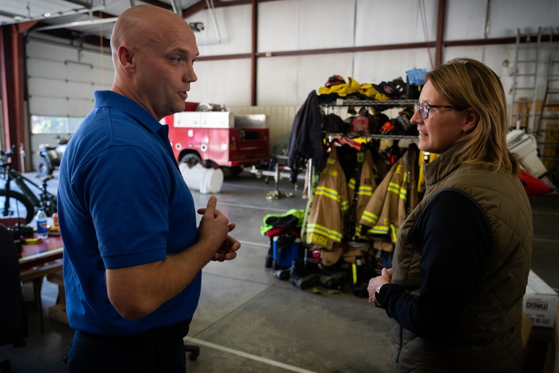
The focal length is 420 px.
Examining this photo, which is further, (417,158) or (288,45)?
(288,45)

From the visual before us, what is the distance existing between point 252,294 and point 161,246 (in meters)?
3.74

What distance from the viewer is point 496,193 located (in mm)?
1161

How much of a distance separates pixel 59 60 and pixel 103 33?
6.84ft

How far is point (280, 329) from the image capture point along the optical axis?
3.79m

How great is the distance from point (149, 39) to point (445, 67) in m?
0.91

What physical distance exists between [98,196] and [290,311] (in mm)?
3494

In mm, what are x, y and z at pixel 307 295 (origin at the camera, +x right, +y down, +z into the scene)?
(302, 1199, 4595)

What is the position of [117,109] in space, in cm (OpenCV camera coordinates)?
(-43, -21, 112)

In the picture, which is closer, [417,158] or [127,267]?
[127,267]

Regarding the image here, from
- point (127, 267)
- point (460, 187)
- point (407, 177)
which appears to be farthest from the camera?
point (407, 177)

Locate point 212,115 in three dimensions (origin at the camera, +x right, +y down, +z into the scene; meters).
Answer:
(-1.95, -2.05, 12.23)

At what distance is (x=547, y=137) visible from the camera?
11693 millimetres

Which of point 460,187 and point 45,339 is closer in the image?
point 460,187

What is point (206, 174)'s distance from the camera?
10668 millimetres

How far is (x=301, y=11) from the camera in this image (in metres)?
14.7

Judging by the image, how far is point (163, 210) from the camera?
1.02 metres

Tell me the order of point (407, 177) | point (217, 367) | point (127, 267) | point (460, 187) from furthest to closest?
point (407, 177)
point (217, 367)
point (460, 187)
point (127, 267)

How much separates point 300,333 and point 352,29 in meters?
12.3

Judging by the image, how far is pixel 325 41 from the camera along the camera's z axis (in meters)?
14.4

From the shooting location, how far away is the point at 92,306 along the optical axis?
118cm

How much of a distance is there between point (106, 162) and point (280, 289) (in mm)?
4006

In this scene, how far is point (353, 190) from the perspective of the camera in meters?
5.03
